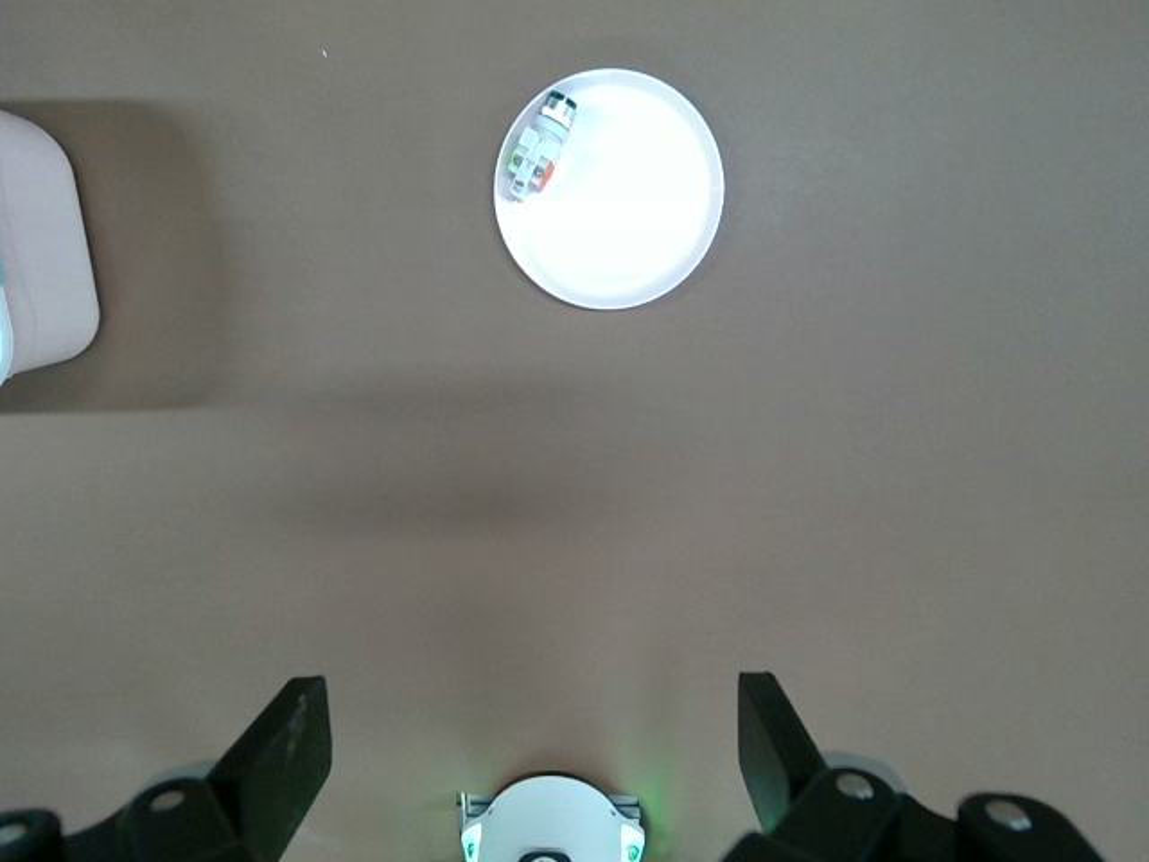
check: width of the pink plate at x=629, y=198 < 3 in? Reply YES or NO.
NO

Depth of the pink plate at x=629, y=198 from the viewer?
about 22.3 in

